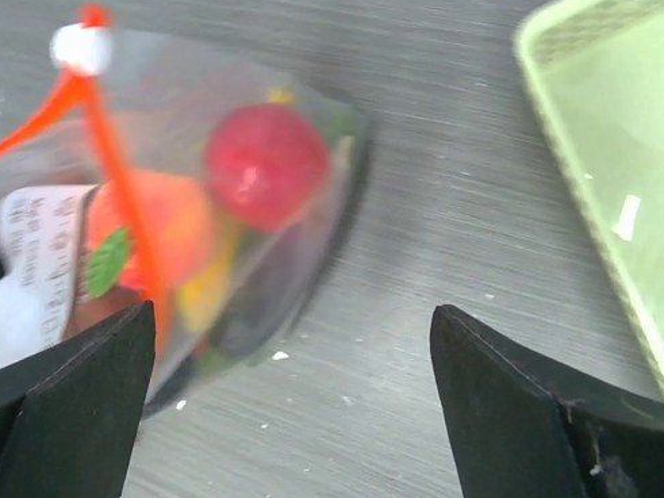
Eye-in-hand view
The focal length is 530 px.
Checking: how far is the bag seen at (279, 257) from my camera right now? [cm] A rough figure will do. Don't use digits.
Thirty-three centimetres.
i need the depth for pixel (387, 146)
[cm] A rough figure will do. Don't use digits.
Forty-one centimetres.
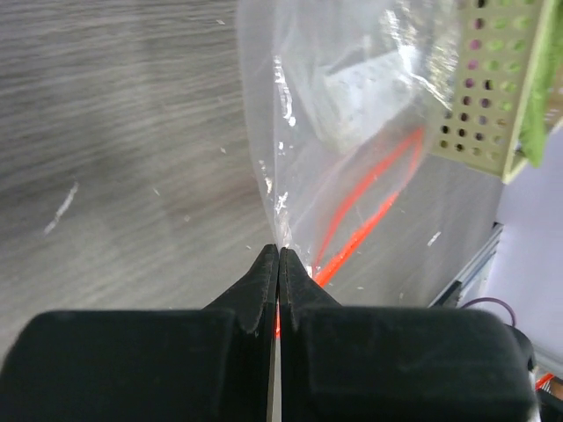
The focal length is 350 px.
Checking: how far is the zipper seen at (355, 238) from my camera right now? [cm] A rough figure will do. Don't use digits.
Thirty-two centimetres.
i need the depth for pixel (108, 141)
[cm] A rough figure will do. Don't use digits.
Fifteen centimetres.
